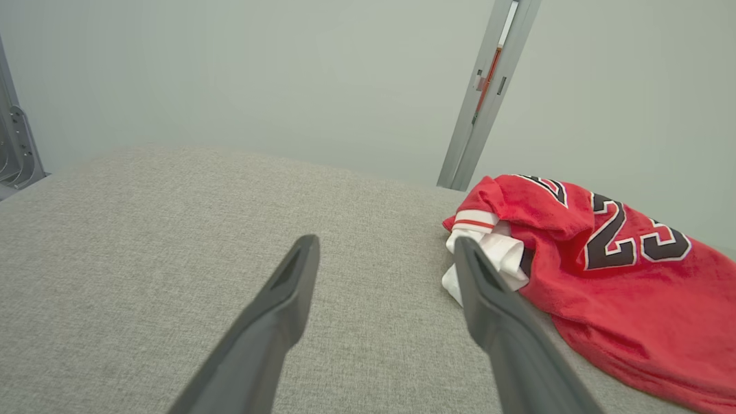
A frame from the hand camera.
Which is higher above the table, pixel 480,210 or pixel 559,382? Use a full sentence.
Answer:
The one that's higher is pixel 559,382.
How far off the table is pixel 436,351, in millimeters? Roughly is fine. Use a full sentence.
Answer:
Measured up from the table, pixel 436,351 is at 0mm.
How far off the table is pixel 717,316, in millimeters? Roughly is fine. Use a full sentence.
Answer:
Measured up from the table, pixel 717,316 is at 36mm.
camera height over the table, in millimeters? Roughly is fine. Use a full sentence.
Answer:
The camera is 192mm above the table.
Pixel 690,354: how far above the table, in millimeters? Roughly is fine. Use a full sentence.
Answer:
Measured up from the table, pixel 690,354 is at 19mm.
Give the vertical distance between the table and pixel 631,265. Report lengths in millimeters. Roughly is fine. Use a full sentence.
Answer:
Pixel 631,265 is 40mm above the table.
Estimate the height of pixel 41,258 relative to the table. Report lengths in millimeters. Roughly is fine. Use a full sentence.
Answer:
Relative to the table, the height of pixel 41,258 is 0mm.
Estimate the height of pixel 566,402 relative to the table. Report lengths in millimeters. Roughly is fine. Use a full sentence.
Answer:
Relative to the table, the height of pixel 566,402 is 142mm.
